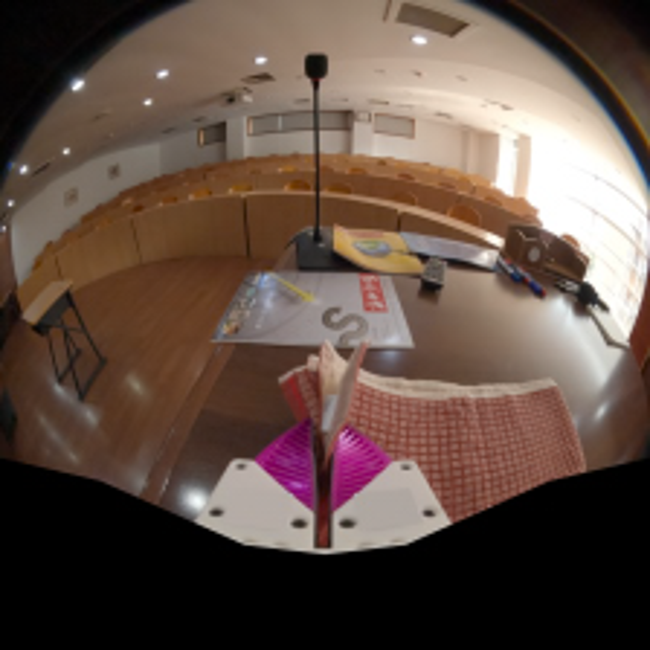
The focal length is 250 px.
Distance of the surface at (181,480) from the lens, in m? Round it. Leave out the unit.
0.18
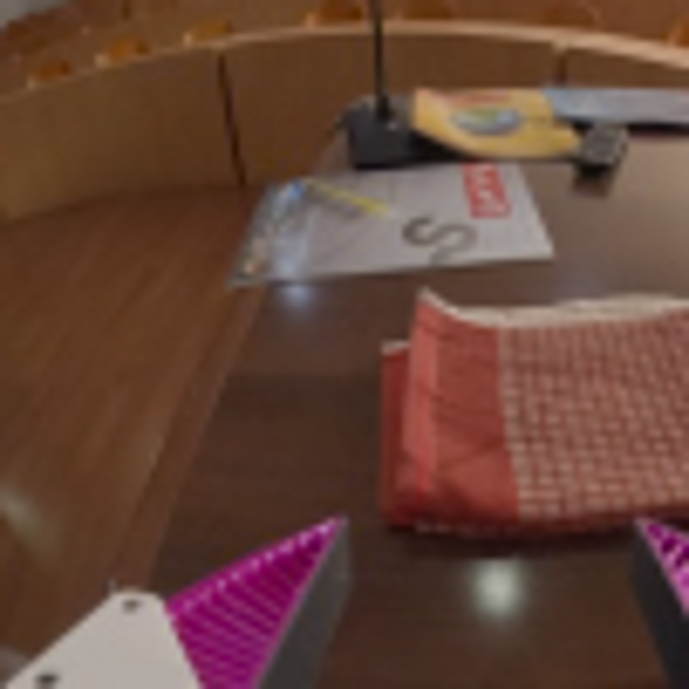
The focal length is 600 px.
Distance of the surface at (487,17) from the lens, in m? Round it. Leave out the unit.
3.11
